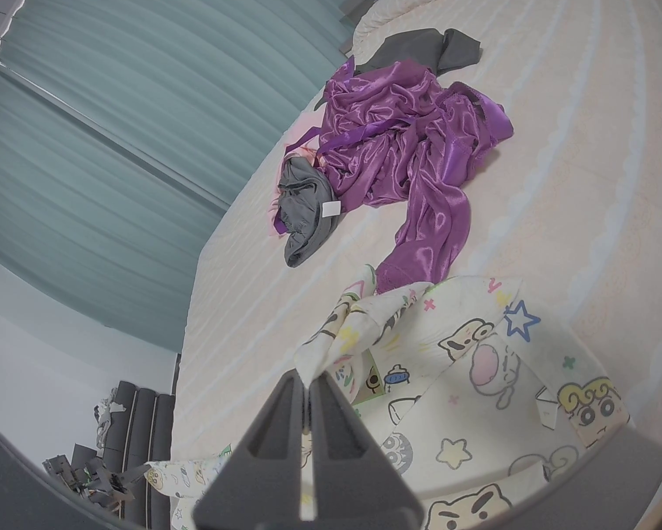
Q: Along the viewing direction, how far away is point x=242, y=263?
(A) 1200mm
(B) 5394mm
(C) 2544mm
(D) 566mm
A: (D)
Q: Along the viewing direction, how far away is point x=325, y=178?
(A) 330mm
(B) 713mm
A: (A)
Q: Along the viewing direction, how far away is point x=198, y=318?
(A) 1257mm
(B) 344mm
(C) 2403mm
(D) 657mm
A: (D)
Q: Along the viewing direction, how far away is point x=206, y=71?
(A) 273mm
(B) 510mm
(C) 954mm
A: (C)
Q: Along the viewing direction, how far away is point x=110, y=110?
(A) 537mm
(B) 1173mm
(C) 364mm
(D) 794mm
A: (D)
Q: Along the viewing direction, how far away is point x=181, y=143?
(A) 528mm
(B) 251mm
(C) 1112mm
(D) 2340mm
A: (C)
